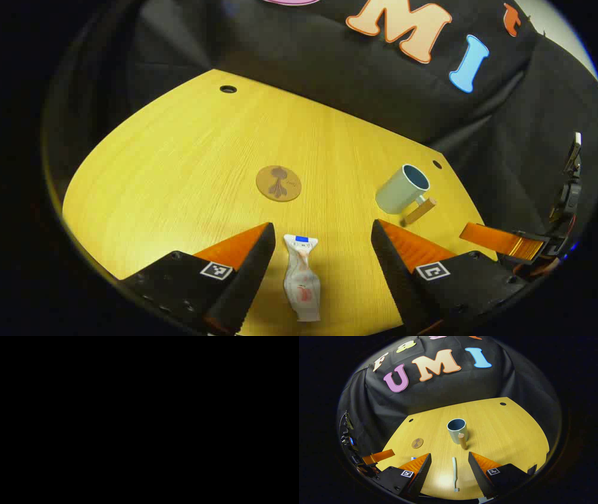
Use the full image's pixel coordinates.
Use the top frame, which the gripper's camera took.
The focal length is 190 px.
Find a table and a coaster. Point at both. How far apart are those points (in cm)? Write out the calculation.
Table: pixel (182, 141), depth ≈ 28.0 cm
Coaster: pixel (278, 182), depth ≈ 31.4 cm
Difference across the image ≈ 20.1 cm
Depth difference = 31.4 - 28.0 = 3.4 cm
Distance = √(difference across the image² + depth difference²) = √(20.1² + 3.4²) = 20.4 cm
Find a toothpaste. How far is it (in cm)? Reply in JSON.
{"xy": [302, 279], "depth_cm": 17.9}
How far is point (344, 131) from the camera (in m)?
0.57
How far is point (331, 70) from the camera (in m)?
0.58
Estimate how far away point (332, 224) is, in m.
0.30
